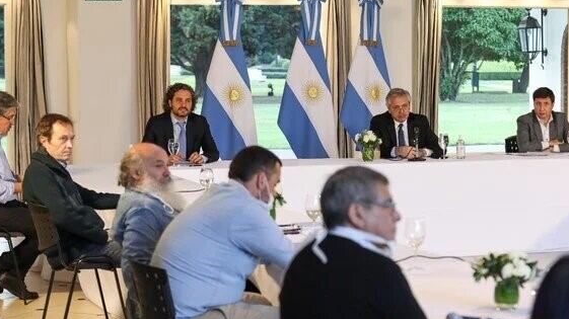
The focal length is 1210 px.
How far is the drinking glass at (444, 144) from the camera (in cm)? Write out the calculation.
Edges: (444, 133), (444, 158)
Real size ≈ 19.7 cm
Apparent size = 158 − 133 = 25 px
Distance from the camera = focal length × real size / apparent size = 1210 × 19.7 / 25 = 953.5 cm
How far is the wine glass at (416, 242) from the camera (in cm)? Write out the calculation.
Edges: (417, 218), (413, 259)
Real size ≈ 16.2 cm
Apparent size = √((417 − 413)² + (259 − 218)²) = 41 px
Distance from the camera = focal length × real size / apparent size = 1210 × 16.2 / 41 = 478.1 cm
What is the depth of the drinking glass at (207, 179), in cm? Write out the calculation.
Edges: (206, 166), (206, 190)
Real size ≈ 14.7 cm
Apparent size = 190 − 166 = 24 px
Distance from the camera = focal length × real size / apparent size = 1210 × 14.7 / 24 = 741.1 cm
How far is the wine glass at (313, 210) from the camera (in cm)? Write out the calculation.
Edges: (313, 193), (314, 223)
Real size ≈ 14.1 cm
Apparent size = √((314 − 313)² + (223 − 193)²) = 30 px
Distance from the camera = focal length × real size / apparent size = 1210 × 14.1 / 30 = 568.7 cm
